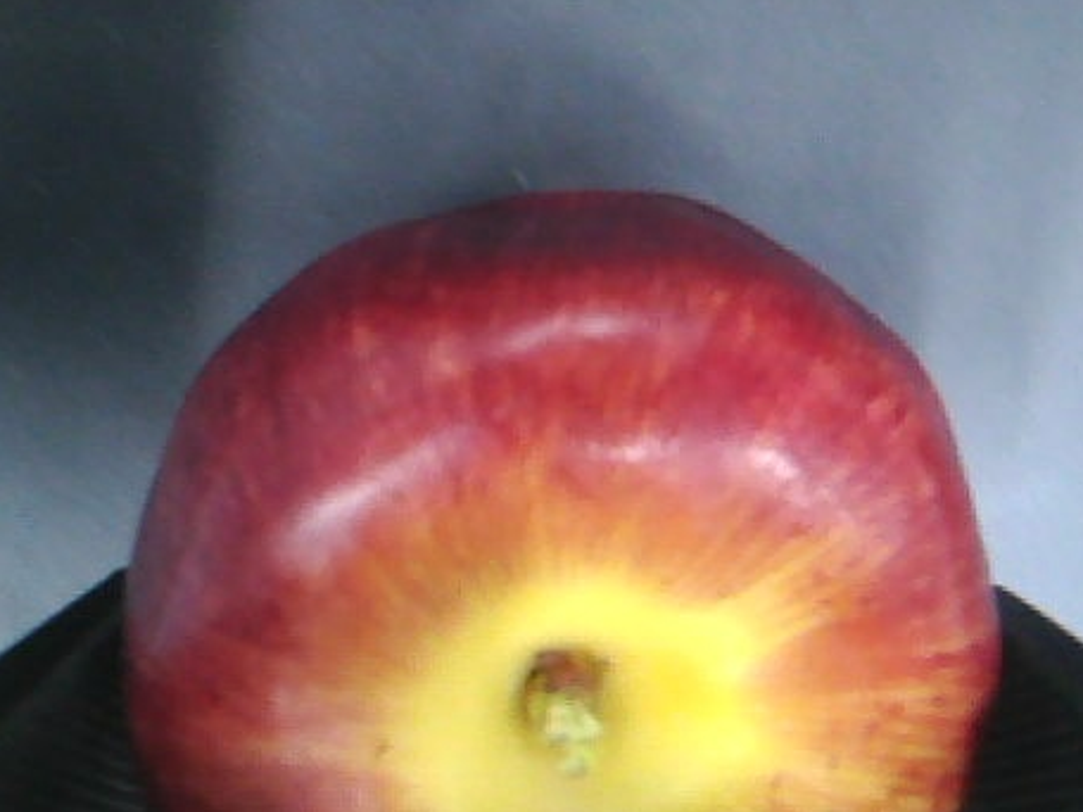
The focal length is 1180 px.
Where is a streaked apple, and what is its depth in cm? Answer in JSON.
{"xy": [561, 632], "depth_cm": 9.2}
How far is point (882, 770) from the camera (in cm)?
9.7
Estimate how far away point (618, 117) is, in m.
0.145
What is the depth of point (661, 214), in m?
0.103
